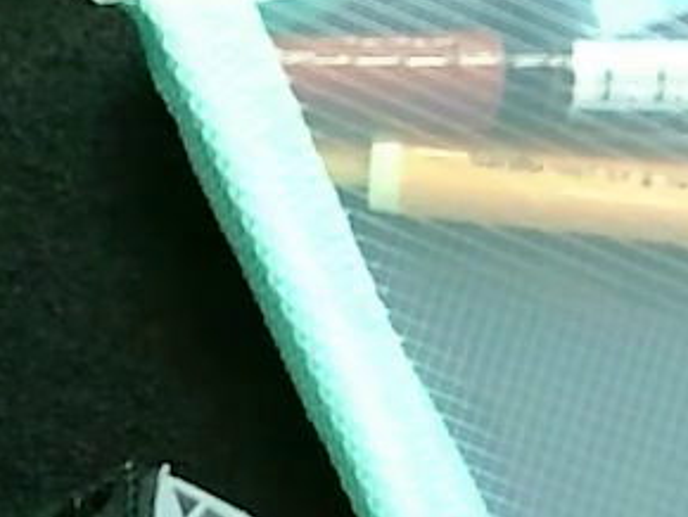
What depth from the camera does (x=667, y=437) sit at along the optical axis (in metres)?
0.164

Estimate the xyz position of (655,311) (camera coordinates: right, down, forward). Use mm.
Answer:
(45, 8, 163)

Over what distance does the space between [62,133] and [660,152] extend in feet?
0.281

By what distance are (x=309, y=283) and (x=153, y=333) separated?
29 mm

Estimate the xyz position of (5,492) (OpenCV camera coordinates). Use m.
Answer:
(-0.049, 0.034, 0.149)

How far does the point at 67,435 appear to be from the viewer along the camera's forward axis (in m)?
0.151

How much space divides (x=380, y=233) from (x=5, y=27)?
0.061 m

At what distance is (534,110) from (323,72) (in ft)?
0.101

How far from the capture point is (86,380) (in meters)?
0.152

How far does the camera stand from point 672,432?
165mm

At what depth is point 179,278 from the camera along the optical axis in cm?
15.4

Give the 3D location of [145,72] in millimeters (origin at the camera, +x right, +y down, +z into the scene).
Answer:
(-28, -27, 154)

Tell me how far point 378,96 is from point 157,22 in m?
0.034

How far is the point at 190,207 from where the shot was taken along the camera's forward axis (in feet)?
0.509

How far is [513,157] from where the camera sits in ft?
0.519

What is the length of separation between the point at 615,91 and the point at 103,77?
7.3 centimetres

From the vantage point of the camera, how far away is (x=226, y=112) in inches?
5.44

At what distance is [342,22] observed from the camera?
0.503ft
